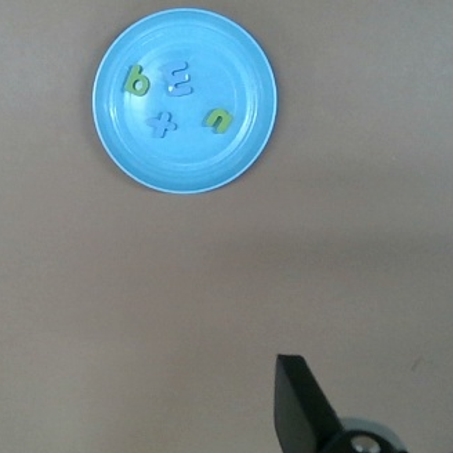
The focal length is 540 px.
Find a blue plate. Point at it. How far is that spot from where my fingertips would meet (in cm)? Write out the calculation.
Where the fingertips would meet: at (117, 385), depth: about 16.4 cm
Blue plate: at (184, 83), depth: about 59.8 cm
Forward = object depth - fingertip depth = 59.8 - 16.4 = 43.4 cm
Right of the fingertips: about 4.8 cm
Down from the fingertips: about -17.3 cm
Distance = sqrt(forward^2 + right^2 + down^2) = sqrt(43.4^2 + 4.8^2 + (-17.3)^2) = 47.0 cm
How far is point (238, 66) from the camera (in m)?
0.589
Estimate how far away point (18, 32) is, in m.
0.602
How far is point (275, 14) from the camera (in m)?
0.590
